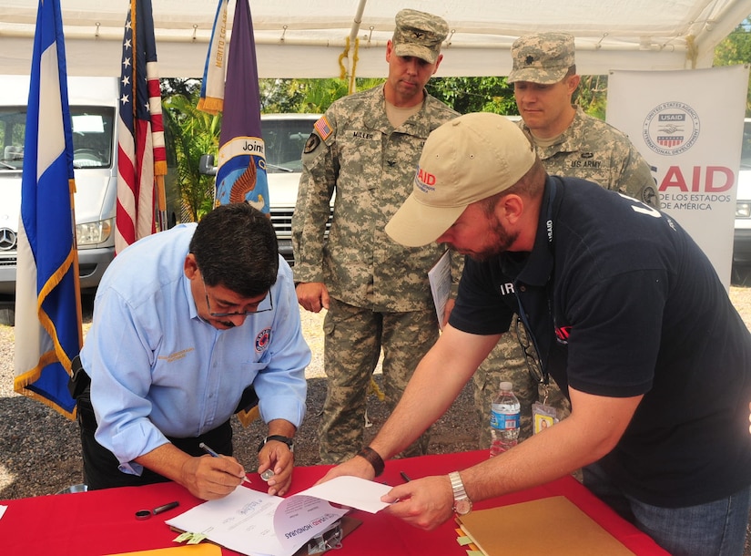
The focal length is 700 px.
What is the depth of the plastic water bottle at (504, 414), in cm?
216.3
